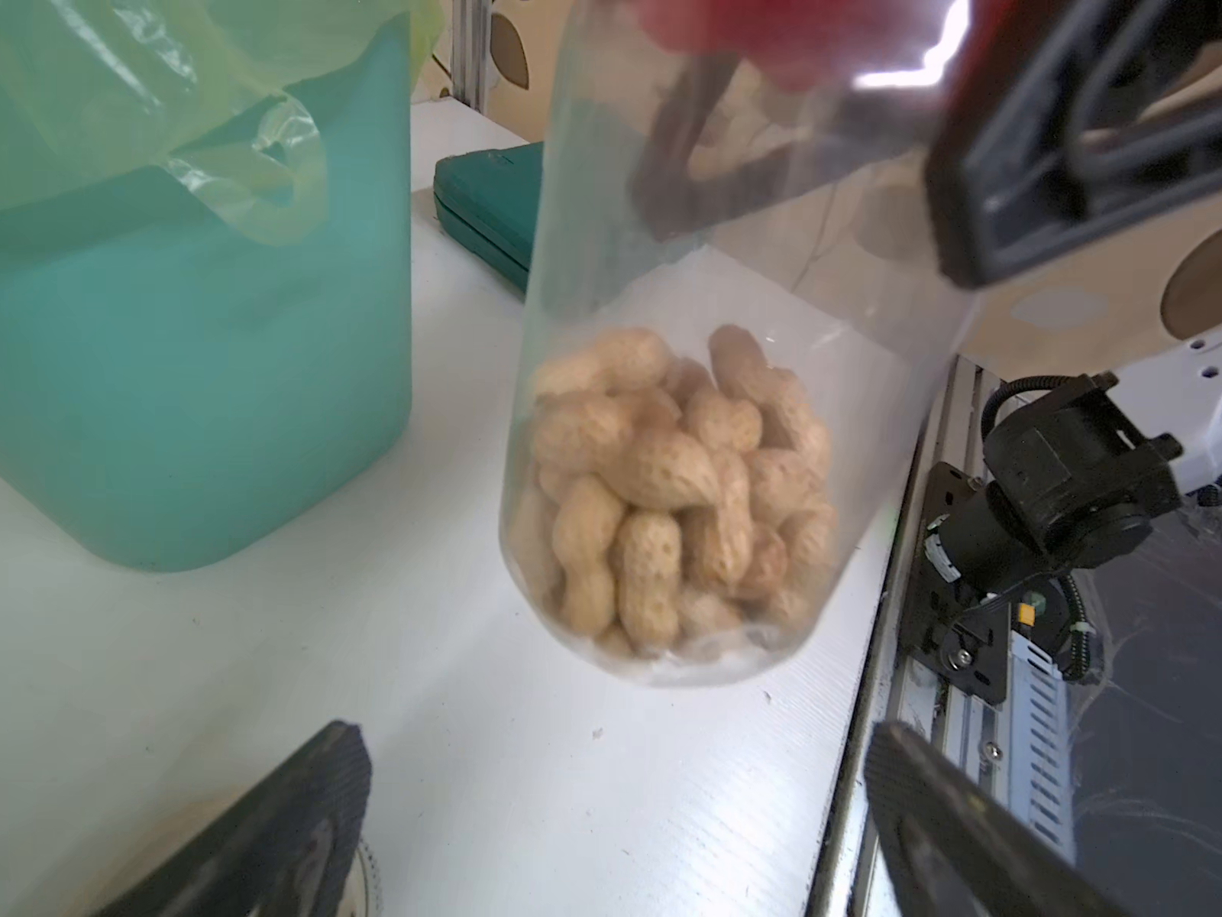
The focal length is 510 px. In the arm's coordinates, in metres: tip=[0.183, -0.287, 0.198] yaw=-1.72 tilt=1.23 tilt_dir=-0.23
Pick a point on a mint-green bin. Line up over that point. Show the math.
Mint-green bin: pixel (169, 371)
Spot straight below the gripper: (518, 873)
Gap right in the picture ≈ -0.153 m
Gap up in the picture ≈ 0.117 m
Picture right, in the arm's axes = (cos(yaw), sin(yaw)) = (cos(-1.72), sin(-1.72)) = (-0.149, -0.989)
Picture up, in the arm's axes = (-sin(yaw), cos(yaw)) = (0.989, -0.149)
Move = gap right × picture right + gap up × picture up = -0.153 × (-0.149, -0.989) + 0.117 × (0.989, -0.149) = (0.139, 0.134) m
Target = tip + move = (0.183, -0.287) + (0.139, 0.134) = (0.322, -0.153) m
Length of the move = √(0.139² + 0.134²) = 0.193 m
Already lined up (within 0.02 m)? 0.193 ≥ 0.02, so no
